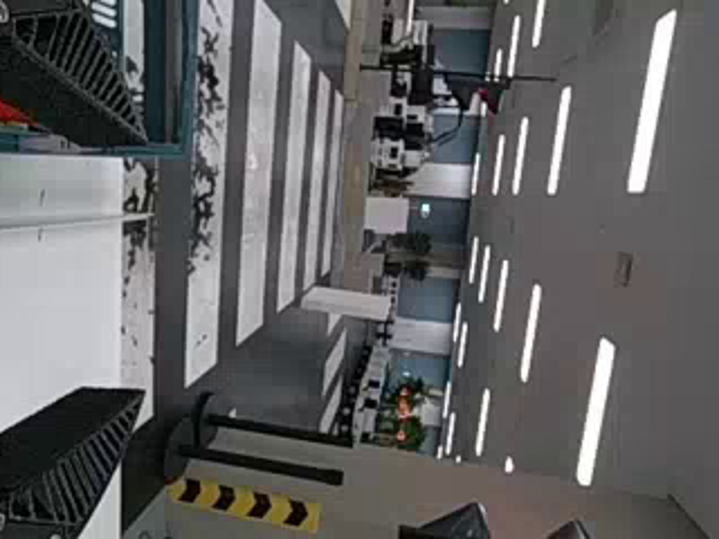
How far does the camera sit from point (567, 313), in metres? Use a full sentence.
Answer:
The camera sees point (567, 313) at a depth of 5.13 meters.
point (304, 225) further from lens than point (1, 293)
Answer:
yep
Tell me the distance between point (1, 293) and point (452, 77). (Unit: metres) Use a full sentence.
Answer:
Between point (1, 293) and point (452, 77), the distance is 6.34 meters.
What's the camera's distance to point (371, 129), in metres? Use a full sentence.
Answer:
The image puts point (371, 129) at a depth of 7.85 meters.
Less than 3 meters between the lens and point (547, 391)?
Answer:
nope
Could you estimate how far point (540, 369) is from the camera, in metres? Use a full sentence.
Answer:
In this image, the depth of point (540, 369) is roughly 5.85 meters.
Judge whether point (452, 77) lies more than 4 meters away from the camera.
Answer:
yep
